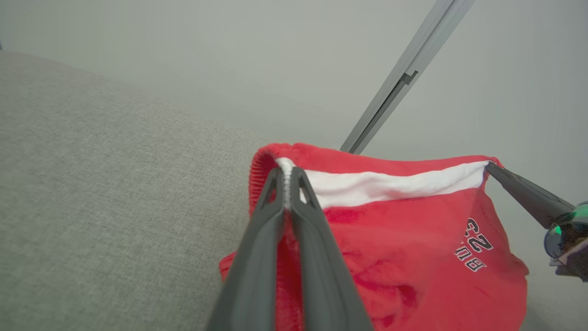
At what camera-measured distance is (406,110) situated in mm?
575

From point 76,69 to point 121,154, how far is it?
0.183 metres

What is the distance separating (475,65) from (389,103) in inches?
7.94

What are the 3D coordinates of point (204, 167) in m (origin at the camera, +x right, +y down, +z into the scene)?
(-0.085, 0.009, 0.214)

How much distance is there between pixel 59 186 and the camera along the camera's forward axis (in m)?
0.147

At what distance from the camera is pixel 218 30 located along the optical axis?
49.3cm

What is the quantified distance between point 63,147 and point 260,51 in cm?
42.8

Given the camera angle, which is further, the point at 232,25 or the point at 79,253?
the point at 232,25

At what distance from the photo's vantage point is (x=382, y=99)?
56.3 cm

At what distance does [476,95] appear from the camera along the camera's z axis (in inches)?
21.33

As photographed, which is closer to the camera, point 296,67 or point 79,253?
point 79,253

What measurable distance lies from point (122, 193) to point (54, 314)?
0.262 ft

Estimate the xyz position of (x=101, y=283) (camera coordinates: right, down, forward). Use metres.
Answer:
(-0.105, 0.069, 0.117)

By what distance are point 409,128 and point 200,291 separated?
0.617 meters

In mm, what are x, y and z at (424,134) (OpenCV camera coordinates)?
(354, -64, 609)

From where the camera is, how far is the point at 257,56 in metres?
0.518

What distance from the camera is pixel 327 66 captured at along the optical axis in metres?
0.523

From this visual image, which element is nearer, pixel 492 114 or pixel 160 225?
pixel 160 225

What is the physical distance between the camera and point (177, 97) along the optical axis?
22.83 inches

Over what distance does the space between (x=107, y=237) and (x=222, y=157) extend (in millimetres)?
121

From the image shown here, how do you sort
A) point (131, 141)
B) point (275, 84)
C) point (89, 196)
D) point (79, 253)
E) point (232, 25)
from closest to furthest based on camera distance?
point (79, 253) < point (89, 196) < point (131, 141) < point (232, 25) < point (275, 84)

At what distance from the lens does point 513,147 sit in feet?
1.994

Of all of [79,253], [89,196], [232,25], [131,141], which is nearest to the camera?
[79,253]
